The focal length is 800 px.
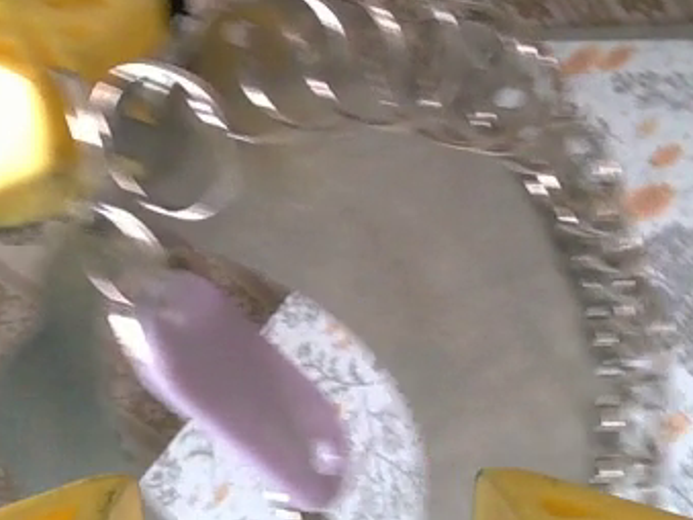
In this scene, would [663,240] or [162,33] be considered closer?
[162,33]

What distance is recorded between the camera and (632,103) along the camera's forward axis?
0.608 m

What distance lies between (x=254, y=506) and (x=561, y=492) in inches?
22.38

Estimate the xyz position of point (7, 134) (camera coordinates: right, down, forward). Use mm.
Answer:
(-51, -19, 116)

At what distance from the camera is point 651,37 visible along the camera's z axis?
64.5 cm

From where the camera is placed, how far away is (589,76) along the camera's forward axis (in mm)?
667

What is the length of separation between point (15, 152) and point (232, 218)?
34mm

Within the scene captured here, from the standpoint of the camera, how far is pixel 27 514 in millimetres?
80

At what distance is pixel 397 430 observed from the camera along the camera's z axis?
0.562 metres

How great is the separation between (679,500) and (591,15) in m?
0.488

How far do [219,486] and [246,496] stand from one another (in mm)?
42

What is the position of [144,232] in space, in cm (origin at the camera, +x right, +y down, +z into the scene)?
(-3.0, -0.4, 11.6)

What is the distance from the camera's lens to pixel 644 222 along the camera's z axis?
526mm

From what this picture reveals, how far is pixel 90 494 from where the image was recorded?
84 millimetres

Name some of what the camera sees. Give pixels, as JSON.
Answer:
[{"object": "small purplish key", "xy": [242, 400]}, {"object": "keyring", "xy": [150, 134]}]

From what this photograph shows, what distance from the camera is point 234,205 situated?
11.9 cm
